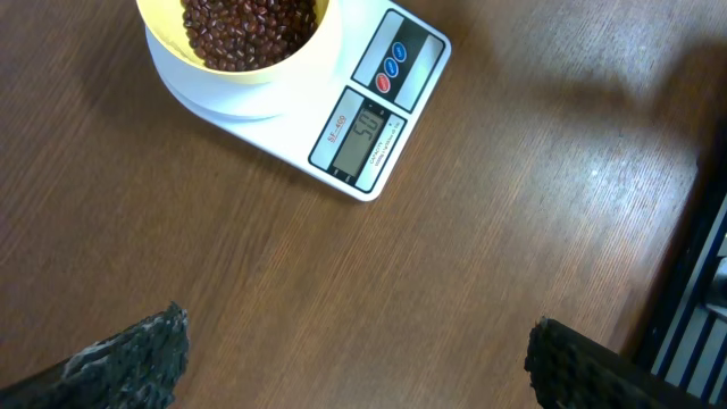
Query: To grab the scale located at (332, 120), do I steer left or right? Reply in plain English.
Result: Going by the photo, left.
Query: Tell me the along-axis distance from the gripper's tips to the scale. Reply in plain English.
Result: 21.4 centimetres or so.
